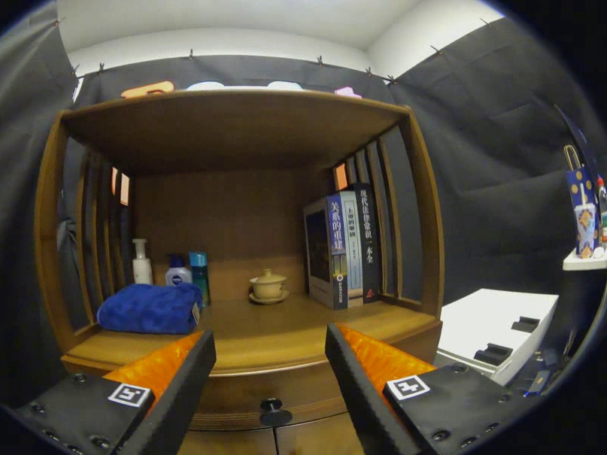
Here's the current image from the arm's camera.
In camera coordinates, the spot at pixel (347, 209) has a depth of 47.5 cm.
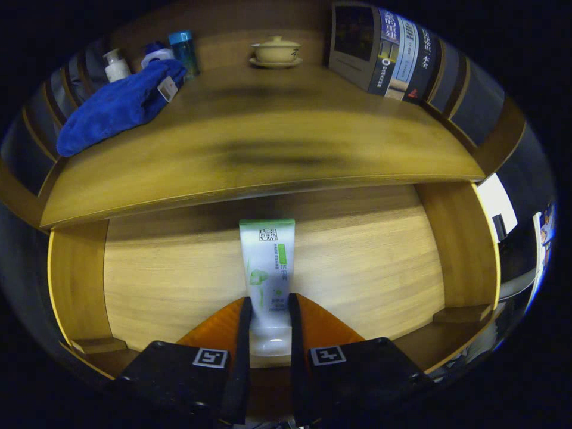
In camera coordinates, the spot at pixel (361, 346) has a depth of 6.1 cm.
